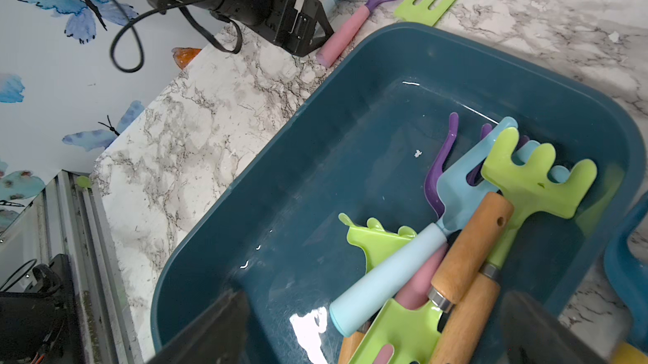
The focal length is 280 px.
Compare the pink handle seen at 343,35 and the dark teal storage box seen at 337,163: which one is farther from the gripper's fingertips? The pink handle.
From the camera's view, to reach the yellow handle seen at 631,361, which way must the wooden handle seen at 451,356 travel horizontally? Right.
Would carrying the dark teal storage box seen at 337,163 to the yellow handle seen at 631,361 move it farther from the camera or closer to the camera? Closer.
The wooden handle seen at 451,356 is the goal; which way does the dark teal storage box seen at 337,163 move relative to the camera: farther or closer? Closer.
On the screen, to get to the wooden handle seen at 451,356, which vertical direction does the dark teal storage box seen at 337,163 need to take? Down.
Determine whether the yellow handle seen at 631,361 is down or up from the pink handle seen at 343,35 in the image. Down.
